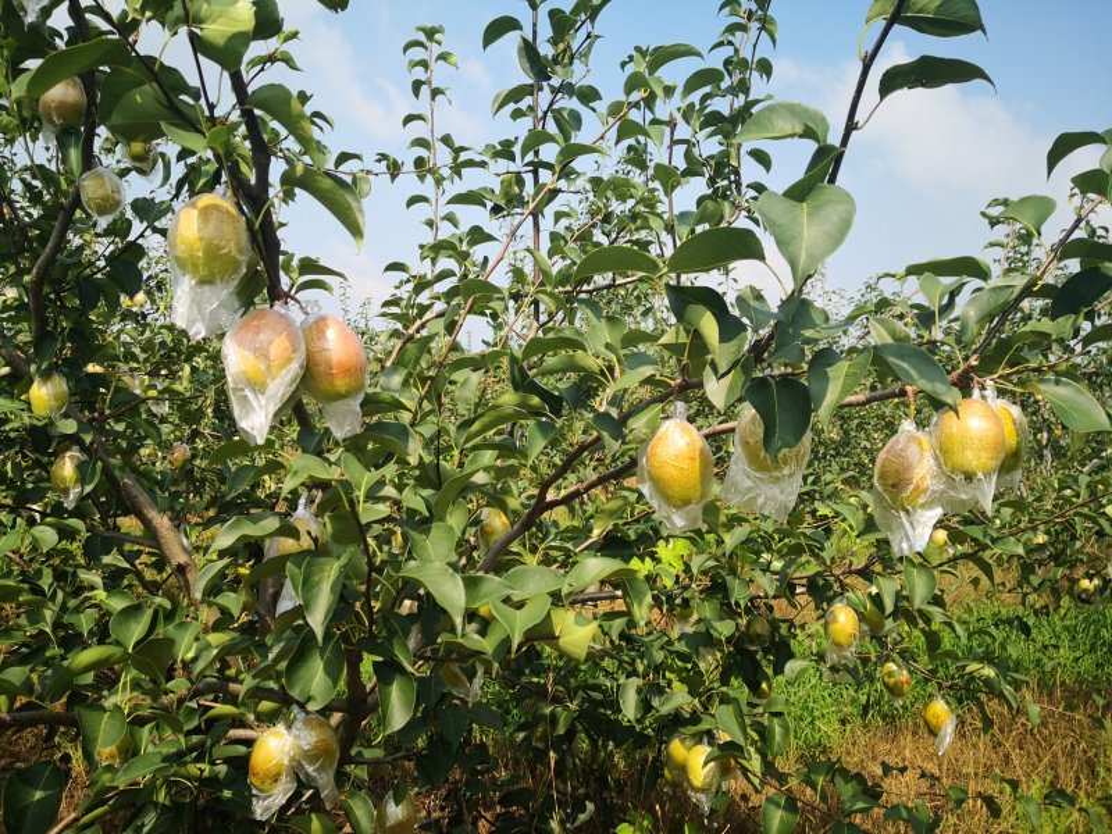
[INFO] the green leaf near x=71, y=66 real-world length (inches): 4
[INFO] breadth of the yellow pear near x=680, y=464 (inches): 3
[INFO] gripper opening for the transparent plastic wrapper near x=206, y=264 (inches): 3
